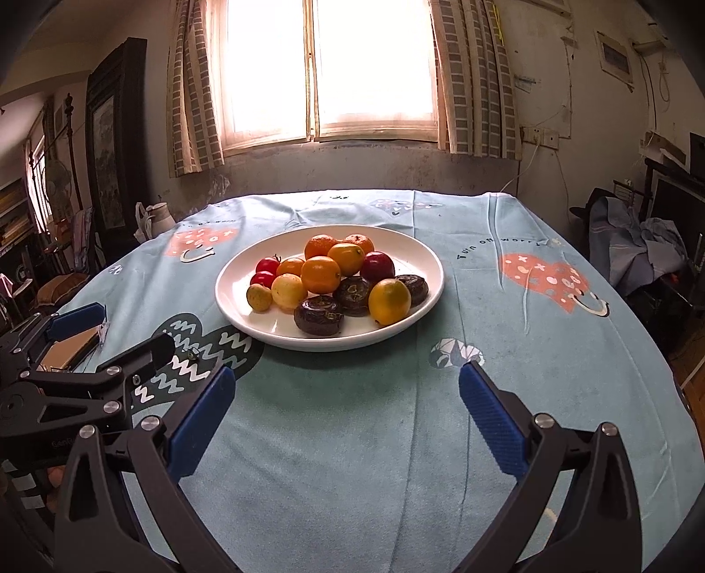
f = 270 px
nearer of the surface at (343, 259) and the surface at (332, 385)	the surface at (332, 385)
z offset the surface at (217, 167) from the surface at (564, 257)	32.4 inches
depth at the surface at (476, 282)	11.5 inches
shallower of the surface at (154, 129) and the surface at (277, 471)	the surface at (277, 471)
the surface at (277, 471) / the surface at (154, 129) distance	71.7 inches
